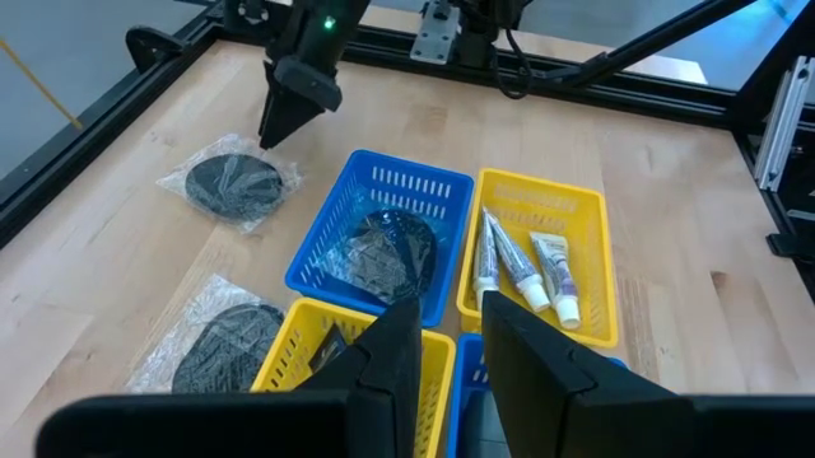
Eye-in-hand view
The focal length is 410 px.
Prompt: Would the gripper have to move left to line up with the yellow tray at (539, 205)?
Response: No

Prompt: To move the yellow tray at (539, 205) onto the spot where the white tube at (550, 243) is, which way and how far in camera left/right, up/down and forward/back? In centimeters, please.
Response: 0.9 centimeters to the right, 3.5 centimeters down and 0.4 centimeters back

